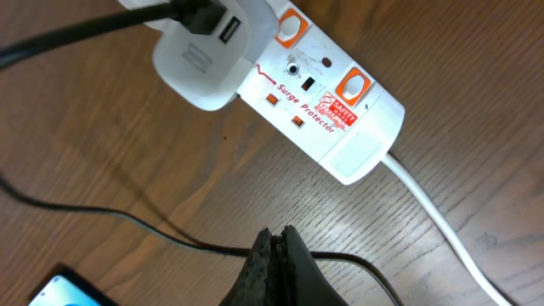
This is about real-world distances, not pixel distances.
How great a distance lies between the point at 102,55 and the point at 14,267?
9.36 inches

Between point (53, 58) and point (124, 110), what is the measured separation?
0.07 meters

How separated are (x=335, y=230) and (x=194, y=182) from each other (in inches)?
4.88

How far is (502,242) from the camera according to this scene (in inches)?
8.66

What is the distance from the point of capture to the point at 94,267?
0.865 ft

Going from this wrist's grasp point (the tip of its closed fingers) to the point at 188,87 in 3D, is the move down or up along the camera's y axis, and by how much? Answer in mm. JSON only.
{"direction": "up", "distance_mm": 70}

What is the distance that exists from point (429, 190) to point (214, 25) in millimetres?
193

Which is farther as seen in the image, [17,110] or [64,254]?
[64,254]

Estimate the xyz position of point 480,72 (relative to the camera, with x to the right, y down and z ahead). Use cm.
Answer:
(14.3, -5.4, 18.5)

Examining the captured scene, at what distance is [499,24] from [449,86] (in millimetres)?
46

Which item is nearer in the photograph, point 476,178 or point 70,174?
point 476,178

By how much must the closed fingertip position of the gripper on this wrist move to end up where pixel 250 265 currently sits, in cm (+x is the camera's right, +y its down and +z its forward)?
(-0.5, -0.6, -2.5)

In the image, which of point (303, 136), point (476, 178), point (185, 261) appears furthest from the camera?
point (185, 261)

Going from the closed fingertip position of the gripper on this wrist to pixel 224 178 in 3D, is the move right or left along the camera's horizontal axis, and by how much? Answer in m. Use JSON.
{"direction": "left", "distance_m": 0.036}

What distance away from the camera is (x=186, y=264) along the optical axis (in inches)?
9.97

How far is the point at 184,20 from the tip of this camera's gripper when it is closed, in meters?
0.09

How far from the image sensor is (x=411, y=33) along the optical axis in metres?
0.18

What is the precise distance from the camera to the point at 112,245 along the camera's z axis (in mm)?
254

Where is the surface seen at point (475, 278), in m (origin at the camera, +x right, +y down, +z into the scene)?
(0.173, 0.106, 0.229)

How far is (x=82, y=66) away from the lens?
8.17 inches

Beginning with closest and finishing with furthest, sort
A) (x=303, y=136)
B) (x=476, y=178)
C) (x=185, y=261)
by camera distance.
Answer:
1. (x=303, y=136)
2. (x=476, y=178)
3. (x=185, y=261)

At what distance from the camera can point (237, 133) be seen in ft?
0.70

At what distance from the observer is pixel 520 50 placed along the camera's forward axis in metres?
0.18

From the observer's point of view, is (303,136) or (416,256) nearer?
(303,136)

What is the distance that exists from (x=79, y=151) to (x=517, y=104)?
0.33 meters

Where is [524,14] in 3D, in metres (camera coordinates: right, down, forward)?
(0.161, -0.087, 0.173)

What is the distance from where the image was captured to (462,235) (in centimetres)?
22.1
